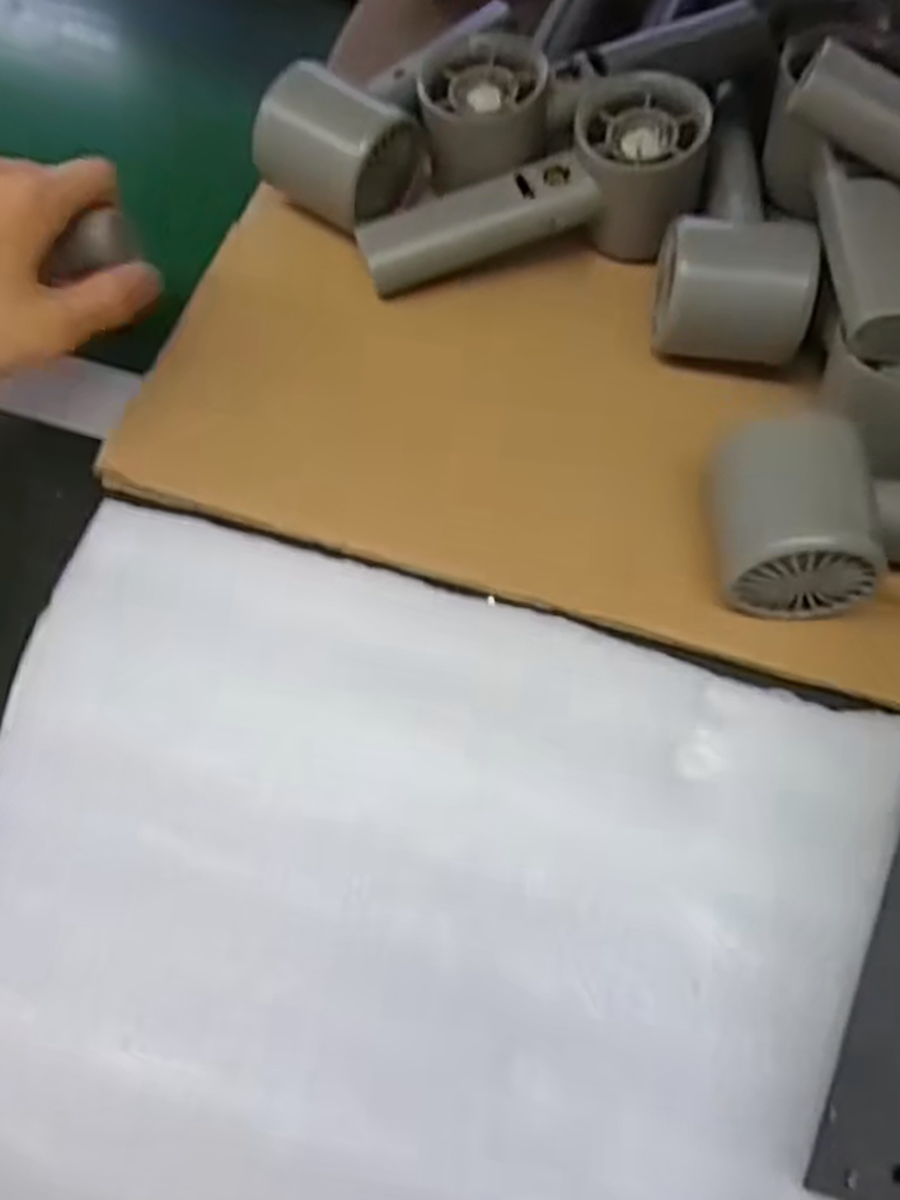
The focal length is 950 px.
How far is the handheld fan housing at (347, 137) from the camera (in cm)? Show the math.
Edges: (258, 107), (408, 190)
Real size ~ 7.7 cm
Size in pixels = sqrt((408 - 258)**2 + (190 - 107)**2) = 171 px
Depth = focal length * real size / size in pixels = 950 * 7.7 / 171 = 42.8 cm
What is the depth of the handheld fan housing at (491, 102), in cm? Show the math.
Edges: (476, 34), (476, 183)
Real size ~ 6.7 cm
Size in pixels = 183 - 34 = 149 px
Depth = focal length * real size / size in pixels = 950 * 6.7 / 149 = 42.7 cm
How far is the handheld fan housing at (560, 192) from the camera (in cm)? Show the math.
Edges: (381, 297), (707, 97)
Real size ~ 17.1 cm
Size in pixels = sqrt((707 - 381)**2 + (297 - 97)**2) = 382 px
Depth = focal length * real size / size in pixels = 950 * 17.1 / 382 = 42.5 cm
